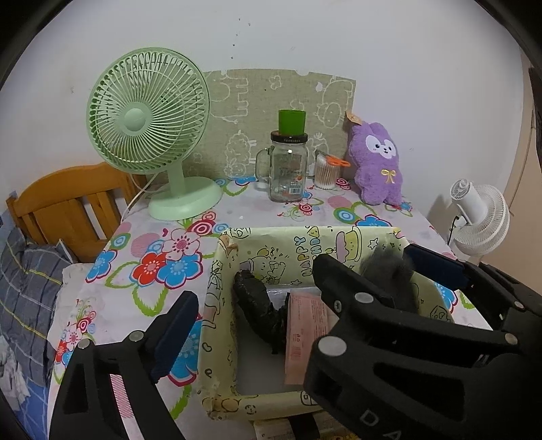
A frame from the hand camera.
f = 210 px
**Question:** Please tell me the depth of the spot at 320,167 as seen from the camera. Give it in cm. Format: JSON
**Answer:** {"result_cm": 46.5}

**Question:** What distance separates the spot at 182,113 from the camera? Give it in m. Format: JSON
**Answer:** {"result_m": 0.239}

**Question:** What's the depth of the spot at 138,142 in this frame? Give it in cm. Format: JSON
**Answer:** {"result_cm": 24.0}

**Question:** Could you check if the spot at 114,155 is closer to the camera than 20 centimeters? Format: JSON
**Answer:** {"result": false}

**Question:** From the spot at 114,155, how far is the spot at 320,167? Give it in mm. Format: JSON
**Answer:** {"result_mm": 431}

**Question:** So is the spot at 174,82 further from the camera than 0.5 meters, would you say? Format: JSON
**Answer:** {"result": false}

